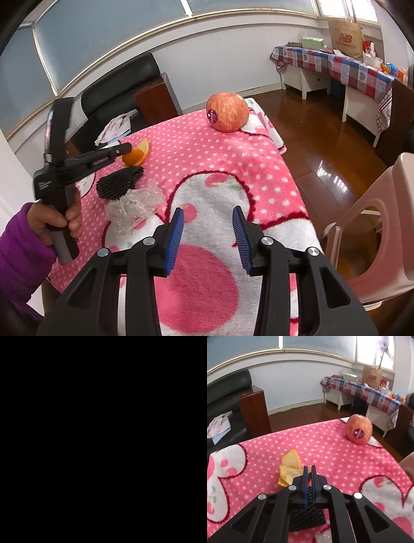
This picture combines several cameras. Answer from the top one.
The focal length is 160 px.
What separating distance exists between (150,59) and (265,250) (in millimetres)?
1460

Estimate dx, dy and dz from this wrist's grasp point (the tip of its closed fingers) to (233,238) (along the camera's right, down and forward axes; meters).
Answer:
(0.027, 0.036, 0.029)

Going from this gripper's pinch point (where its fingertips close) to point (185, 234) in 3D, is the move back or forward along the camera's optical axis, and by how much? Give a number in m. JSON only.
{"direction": "forward", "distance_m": 0.050}

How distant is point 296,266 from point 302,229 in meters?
0.09

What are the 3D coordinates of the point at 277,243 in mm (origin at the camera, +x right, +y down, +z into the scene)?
(38, 39, 73)

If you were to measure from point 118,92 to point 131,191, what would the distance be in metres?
1.30

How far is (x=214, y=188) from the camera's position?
21.6 cm

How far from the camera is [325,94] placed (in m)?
1.27

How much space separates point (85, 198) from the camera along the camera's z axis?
30.2cm

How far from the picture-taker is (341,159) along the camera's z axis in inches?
28.23

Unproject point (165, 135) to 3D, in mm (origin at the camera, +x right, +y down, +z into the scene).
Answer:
(-97, -81, 361)

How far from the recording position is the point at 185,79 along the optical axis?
1356mm

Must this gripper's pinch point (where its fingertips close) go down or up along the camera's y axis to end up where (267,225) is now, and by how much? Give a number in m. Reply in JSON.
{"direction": "down", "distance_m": 0.021}

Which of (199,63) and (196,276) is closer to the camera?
(196,276)

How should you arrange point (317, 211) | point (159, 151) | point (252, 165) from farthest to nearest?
point (317, 211) → point (159, 151) → point (252, 165)

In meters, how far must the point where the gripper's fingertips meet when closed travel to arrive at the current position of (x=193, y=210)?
0.07

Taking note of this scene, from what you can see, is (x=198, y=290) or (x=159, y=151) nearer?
(x=198, y=290)

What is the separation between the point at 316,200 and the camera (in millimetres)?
629

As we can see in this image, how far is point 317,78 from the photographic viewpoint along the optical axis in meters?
1.11

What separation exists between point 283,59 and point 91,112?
191.3cm

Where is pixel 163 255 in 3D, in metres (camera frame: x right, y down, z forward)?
(-0.022, 0.043, 0.071)

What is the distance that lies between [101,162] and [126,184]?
9.4cm

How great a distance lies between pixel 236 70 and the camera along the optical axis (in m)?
1.36

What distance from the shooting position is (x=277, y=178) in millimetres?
185

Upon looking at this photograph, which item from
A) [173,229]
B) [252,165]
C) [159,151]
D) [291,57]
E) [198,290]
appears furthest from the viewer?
[291,57]

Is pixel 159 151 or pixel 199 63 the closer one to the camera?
pixel 159 151

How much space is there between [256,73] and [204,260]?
5.813ft
